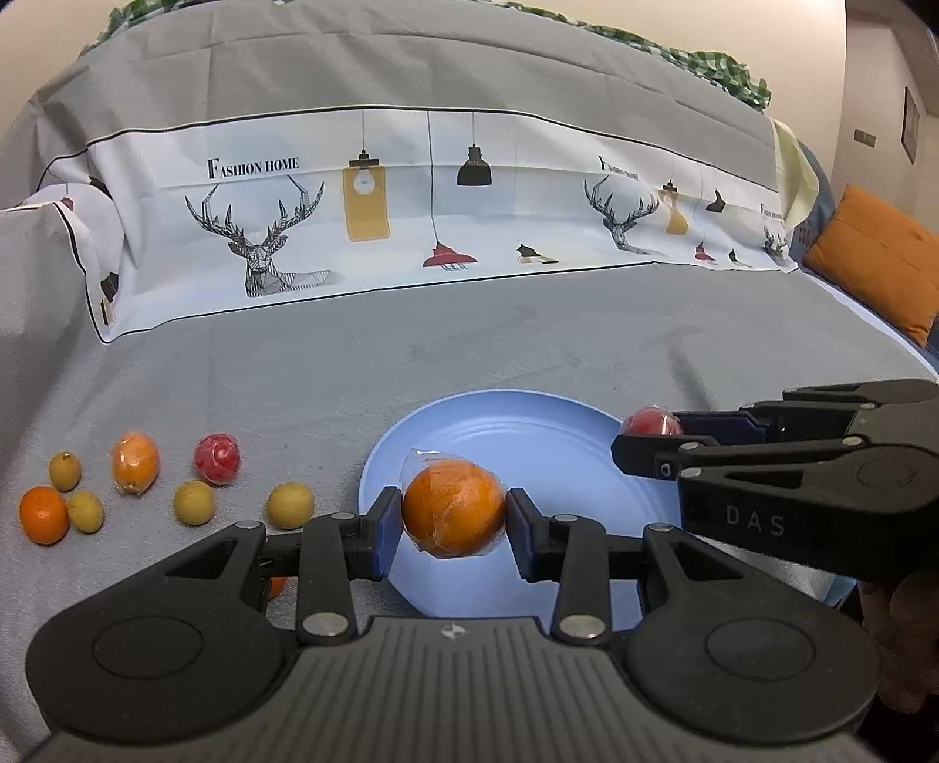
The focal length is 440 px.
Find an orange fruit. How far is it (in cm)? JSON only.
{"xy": [455, 504], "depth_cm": 14.4}
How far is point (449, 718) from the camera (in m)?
0.04
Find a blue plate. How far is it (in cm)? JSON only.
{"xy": [543, 444], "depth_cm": 30.9}
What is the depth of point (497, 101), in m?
0.57
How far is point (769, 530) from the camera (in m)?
0.09
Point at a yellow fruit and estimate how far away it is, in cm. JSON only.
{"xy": [291, 502], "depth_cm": 23.0}
